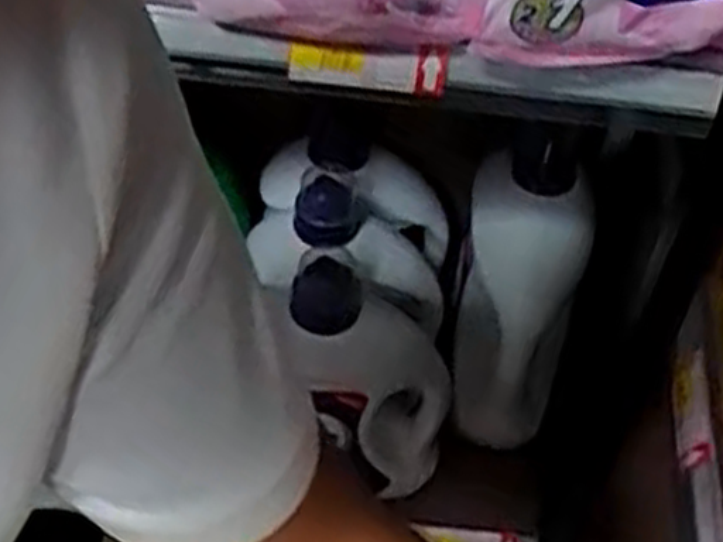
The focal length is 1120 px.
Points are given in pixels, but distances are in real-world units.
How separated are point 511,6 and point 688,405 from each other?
1.386 ft

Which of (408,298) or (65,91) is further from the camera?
(408,298)

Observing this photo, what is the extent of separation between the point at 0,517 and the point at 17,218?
100 mm

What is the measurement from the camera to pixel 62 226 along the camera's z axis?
0.252 meters

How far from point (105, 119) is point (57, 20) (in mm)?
24

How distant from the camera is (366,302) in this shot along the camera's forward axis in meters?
1.001

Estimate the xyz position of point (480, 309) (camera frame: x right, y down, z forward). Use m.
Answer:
(0.115, 0.037, 1.074)

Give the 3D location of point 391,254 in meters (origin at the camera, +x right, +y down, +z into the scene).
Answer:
(0.028, -0.015, 1.020)

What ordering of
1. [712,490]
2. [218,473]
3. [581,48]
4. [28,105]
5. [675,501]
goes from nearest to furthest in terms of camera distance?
[28,105] → [218,473] → [581,48] → [712,490] → [675,501]

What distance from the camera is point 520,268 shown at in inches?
41.32

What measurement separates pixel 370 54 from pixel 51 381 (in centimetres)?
42.2

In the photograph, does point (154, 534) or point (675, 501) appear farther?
point (675, 501)

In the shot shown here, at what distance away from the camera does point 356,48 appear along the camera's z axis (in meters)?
0.659

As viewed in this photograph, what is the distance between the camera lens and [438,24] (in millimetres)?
643

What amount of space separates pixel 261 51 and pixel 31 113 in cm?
44.8

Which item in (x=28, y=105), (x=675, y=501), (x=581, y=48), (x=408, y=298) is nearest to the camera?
(x=28, y=105)

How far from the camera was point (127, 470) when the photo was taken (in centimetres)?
31.3

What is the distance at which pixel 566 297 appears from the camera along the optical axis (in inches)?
40.74

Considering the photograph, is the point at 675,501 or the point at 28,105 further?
the point at 675,501

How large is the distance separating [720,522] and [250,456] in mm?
566

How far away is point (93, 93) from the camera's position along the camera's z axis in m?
0.244

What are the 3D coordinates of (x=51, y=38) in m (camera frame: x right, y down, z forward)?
(-0.065, -0.049, 0.236)

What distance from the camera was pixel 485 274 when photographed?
1059 mm
